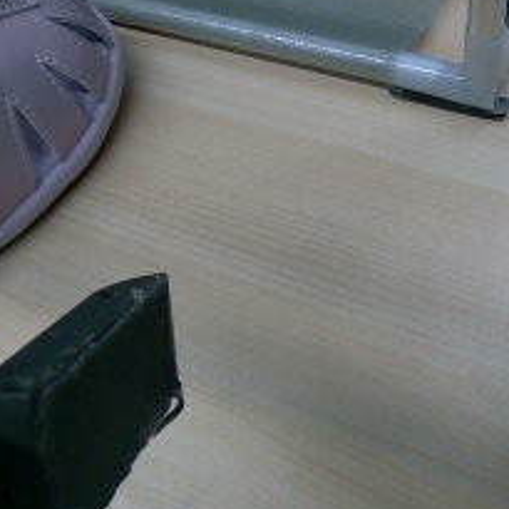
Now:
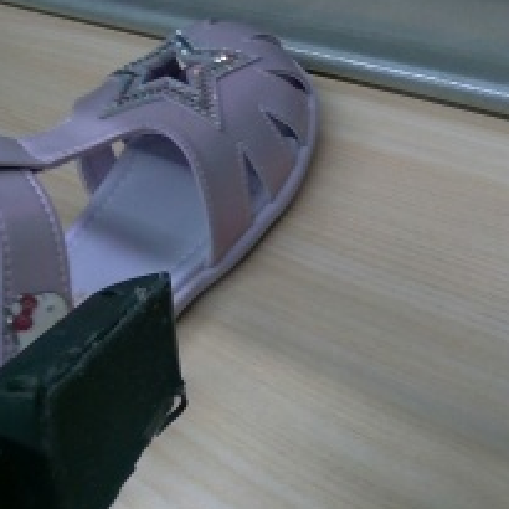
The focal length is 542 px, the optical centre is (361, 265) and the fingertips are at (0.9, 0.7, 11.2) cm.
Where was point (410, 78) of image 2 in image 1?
[225, 31]
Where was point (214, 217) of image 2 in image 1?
out of view
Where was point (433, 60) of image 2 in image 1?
[250, 12]
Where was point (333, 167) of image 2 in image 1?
[142, 126]
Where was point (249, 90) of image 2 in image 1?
[23, 39]
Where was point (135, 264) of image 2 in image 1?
out of view
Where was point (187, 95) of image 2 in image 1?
out of view
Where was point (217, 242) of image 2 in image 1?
out of view
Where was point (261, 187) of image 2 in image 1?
[46, 146]
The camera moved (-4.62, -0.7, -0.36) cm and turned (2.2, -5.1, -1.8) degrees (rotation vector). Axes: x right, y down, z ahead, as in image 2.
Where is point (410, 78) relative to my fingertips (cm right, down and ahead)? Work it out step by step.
Match in image 1: (225, 31)
Lens distortion: small
Without the rotation = (225, 31) rotated by (-2.2, 5.1, 1.8) degrees = (284, 56)
Shift in x = 284 - 410 = -126 px
Pixels from centre = 284 - 361 = -77 px
Depth = (focal length * move right - pixels from centre * move ahead) / shift = (542 * (-4.62) - (-77) * (-0.36)) / (-126) = (-2504.04 - 27.72) / (-126) = -2531.76 / (-126) = 20.1 cm
Right of the camera = (x - centre x) * depth / focal length = (410 - 361) * 20.1 / 542 = 1.8 cm
Down from the camera = (y - centre y) * depth / focal length = (78 - 265) * 20.1 / 542 = -6.9 cm
From the fingertips = (right, down, depth) - fingertips = (1.8, -6.9, 20.1) - (0.9, 0.7, 11.2) = (0.9, -7.6, 8.9) cm
Between the fingers? no
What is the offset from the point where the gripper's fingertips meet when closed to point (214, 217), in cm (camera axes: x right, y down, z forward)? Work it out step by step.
Match in image 1: out of view, so can't triangulate
Estimated depth: about 15.9 cm
Right of the camera = (x - centre x) * depth / focal length = (214 - 361) * 15.9 / 542 = -4.3 cm
Down from the camera = (y - centre y) * depth / focal length = (217 - 265) * 15.9 / 542 = -1.4 cm
From the fingertips = (right, down, depth) - fingertips = (-4.3, -1.4, 15.9) - (0.9, 0.7, 11.2) = (-5.2, -2.1, 4.7) cm
Between the fingers? no
